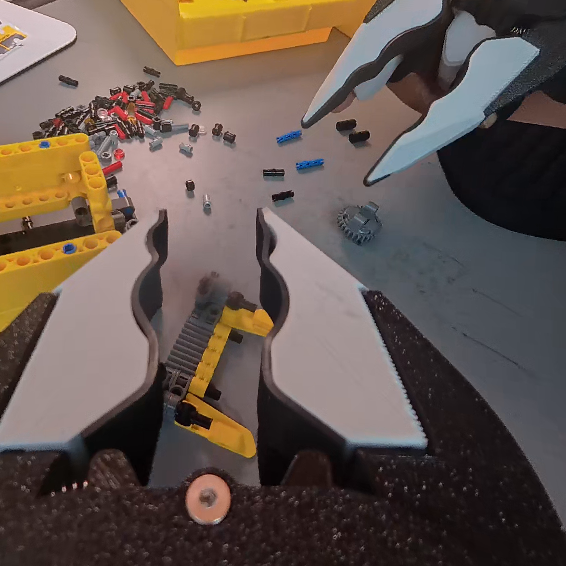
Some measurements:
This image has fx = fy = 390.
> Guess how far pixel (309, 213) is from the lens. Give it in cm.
27.7cm
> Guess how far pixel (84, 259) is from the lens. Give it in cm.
13.5cm
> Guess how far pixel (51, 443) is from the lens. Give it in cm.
5.9cm
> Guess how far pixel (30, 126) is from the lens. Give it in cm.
25.7cm
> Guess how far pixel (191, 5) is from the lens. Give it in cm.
41.1cm
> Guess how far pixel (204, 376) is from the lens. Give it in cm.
18.7cm
